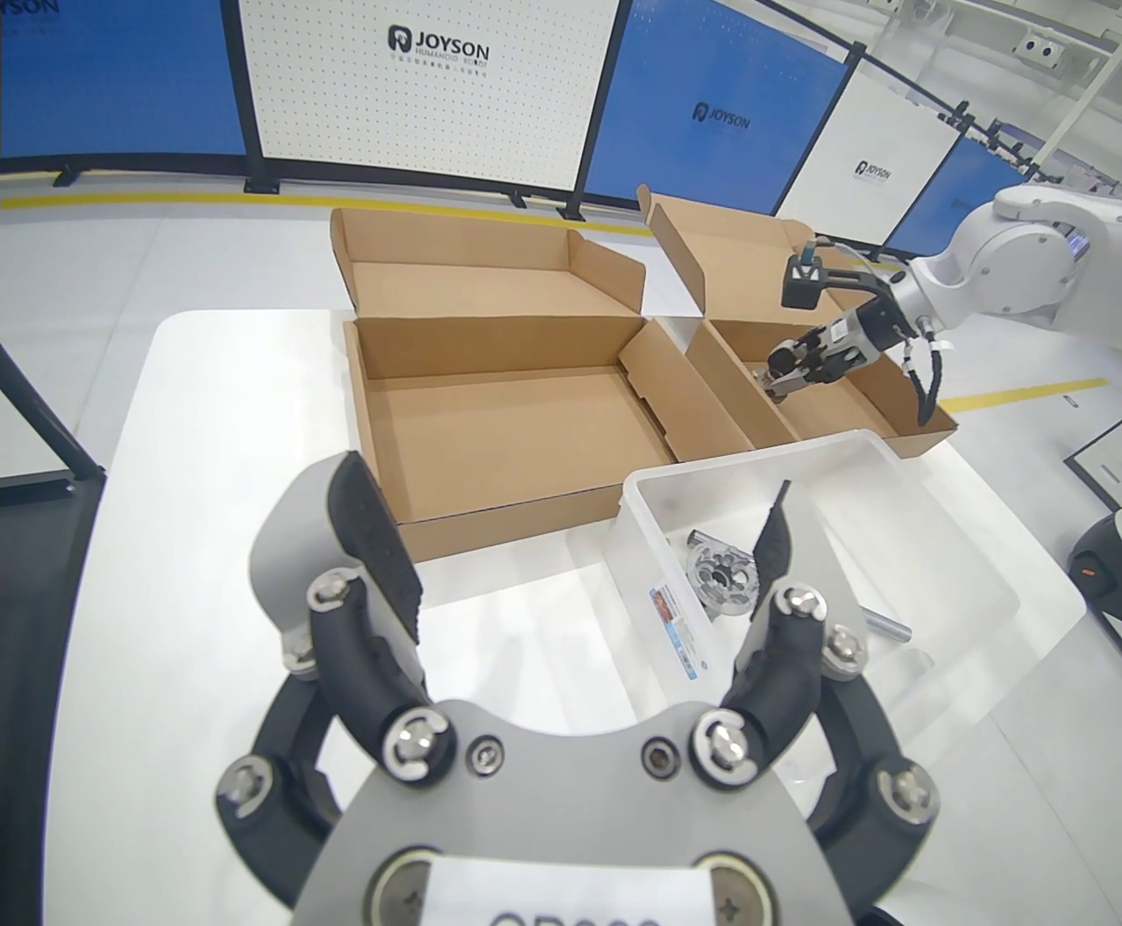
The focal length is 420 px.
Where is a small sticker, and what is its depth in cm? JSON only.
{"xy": [671, 618], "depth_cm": 27.1}
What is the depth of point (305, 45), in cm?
141.3
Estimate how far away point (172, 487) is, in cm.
32.0
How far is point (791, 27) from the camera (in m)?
1.731
